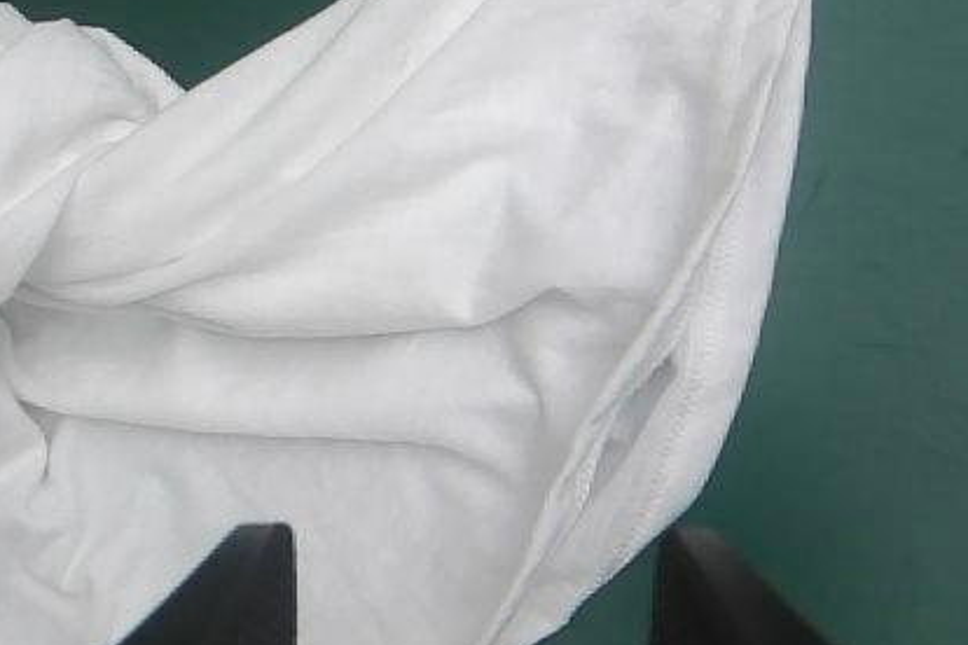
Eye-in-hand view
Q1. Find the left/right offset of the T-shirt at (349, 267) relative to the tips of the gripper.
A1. 1 inch to the left

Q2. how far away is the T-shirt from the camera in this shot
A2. 11 inches

